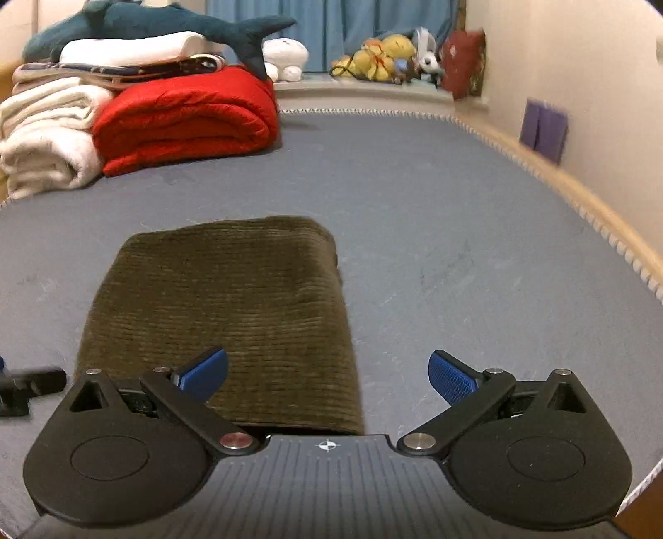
How far from the camera would you say the spot at (142, 75) is? Answer in a sentence.
The camera sees the spot at (142, 75) at a depth of 68.0 cm.

Report the point-to-point distance between the spot at (220, 404) and the spot at (250, 414). Answer in a sentence.
Taking depth into account, the spot at (220, 404) and the spot at (250, 414) are 2.7 cm apart.

Compute the depth of the spot at (133, 241) in camera coordinates. Tell me briefly.
The spot at (133, 241) is at a depth of 34.7 cm.

Tell me: the spot at (546, 245) or the spot at (250, 414), which is nearer the camera? Answer in a sentence.
In the comparison between the spot at (546, 245) and the spot at (250, 414), the closer to the camera is the spot at (250, 414).

I'd like the distance from the camera to the spot at (220, 404). Tell me briefly.
The depth of the spot at (220, 404) is 22.1 cm.

How far into the scene is the spot at (193, 176), counting from the camera? Answer in a sentence.
In camera coordinates, the spot at (193, 176) has a depth of 72.0 cm.

Give me the depth of the spot at (146, 50). Tell me briefly.
The spot at (146, 50) sits 62.9 cm from the camera.

